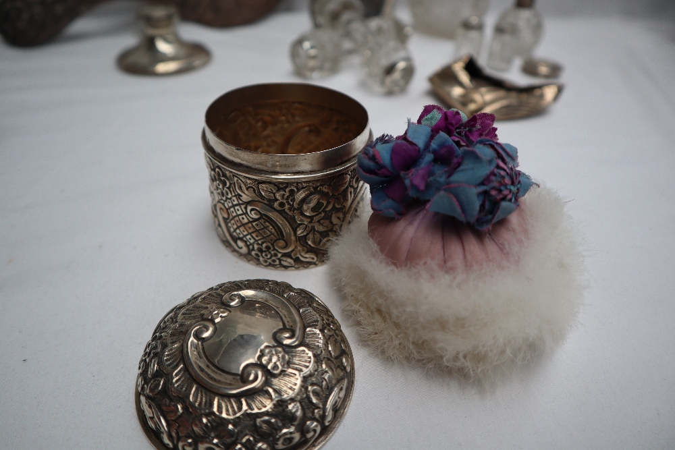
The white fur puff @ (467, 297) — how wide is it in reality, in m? approximately 0.086 m
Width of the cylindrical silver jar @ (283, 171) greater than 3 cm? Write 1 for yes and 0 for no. 1
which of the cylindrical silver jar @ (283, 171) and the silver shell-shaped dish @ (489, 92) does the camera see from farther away the silver shell-shaped dish
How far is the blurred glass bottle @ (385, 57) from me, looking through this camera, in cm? approximately 39.7 cm
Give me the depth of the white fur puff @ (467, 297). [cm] approximately 22.7 cm
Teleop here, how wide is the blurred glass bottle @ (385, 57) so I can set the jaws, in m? approximately 0.030 m
